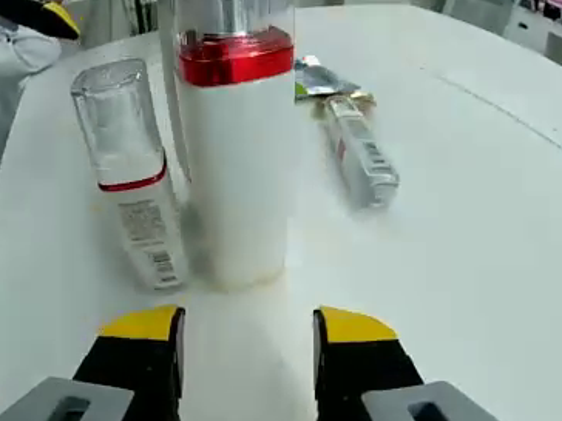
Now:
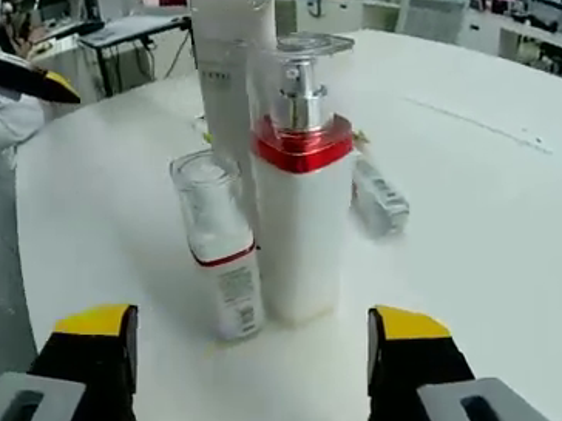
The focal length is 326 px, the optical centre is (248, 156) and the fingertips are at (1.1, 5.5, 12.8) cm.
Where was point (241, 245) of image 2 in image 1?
[148, 171]
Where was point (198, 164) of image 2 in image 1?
[107, 72]
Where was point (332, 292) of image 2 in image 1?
[276, 256]
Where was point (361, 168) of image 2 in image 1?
[353, 128]
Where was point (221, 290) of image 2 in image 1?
[125, 225]
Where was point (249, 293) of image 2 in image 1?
[160, 235]
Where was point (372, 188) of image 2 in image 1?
[361, 152]
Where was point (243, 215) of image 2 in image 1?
[149, 133]
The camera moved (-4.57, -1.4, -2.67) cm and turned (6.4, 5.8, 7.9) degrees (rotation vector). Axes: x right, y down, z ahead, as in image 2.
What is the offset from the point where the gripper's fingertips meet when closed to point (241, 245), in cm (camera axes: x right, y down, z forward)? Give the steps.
Same point in image 1: (148, 171)
Lens distortion: small
With the camera's turn undone = (148, 171) rotated by (-6.4, -5.8, -7.9) degrees = (115, 226)
Disparity in x = 115 - 241 = -126 px
Pixels from centre = 115 - 248 = -133 px
Depth = (focal length * move right - pixels from centre * move ahead) / disparity = (326 * (-4.57) - (-133) * (-2.67)) / (-126) = (-1489.82 - 355.11) / (-126) = -1844.93 / (-126) = 14.6 cm
Right of the camera = (x - centre x) * depth / focal length = (241 - 248) * 14.6 / 326 = -0.3 cm
Down from the camera = (y - centre y) * depth / focal length = (245 - 156) * 14.6 / 326 = 4.0 cm
From the fingertips = (right, down, depth) - fingertips = (-0.3, 4.0, 14.6) - (1.1, 5.5, 12.8) = (-1.4, -1.5, 1.8) cm
Between the fingers? no
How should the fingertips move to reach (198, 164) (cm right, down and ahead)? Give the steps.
Same point in image 1: (107, 72)
Lens distortion: too large to triangulate
Estimated depth ≈ 13.6 cm
Right of the camera = (x - centre x) * depth / focal length = (198 - 248) * 13.6 / 326 = -2.1 cm
Down from the camera = (y - centre y) * depth / focal length = (164 - 156) * 13.6 / 326 = 0.3 cm
From the fingertips = (right, down, depth) - fingertips = (-2.1, 0.3, 13.6) - (1.1, 5.5, 12.8) = (-3.2, -5.2, 0.8) cm
Between the fingers? no
